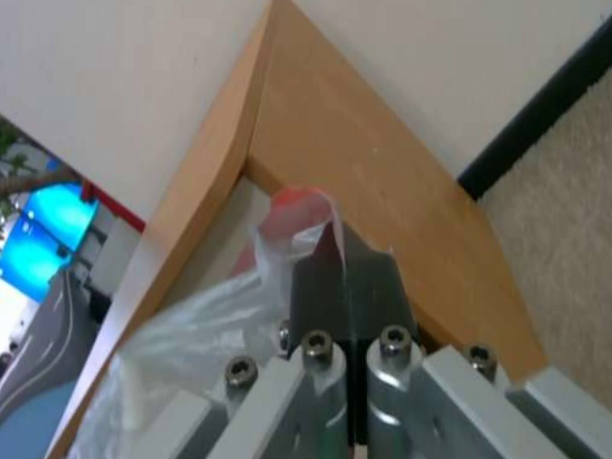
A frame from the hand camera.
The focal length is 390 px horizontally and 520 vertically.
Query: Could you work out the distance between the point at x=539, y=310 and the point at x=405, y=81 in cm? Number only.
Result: 31.5
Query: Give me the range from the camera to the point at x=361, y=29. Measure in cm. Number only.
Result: 58.0
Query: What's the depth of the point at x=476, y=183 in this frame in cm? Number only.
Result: 69.3
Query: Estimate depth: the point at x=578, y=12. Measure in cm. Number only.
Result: 57.0
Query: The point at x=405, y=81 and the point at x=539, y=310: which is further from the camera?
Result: point at x=405, y=81
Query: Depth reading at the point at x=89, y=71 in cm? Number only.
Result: 61.1
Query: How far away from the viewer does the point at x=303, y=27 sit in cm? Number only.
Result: 49.7
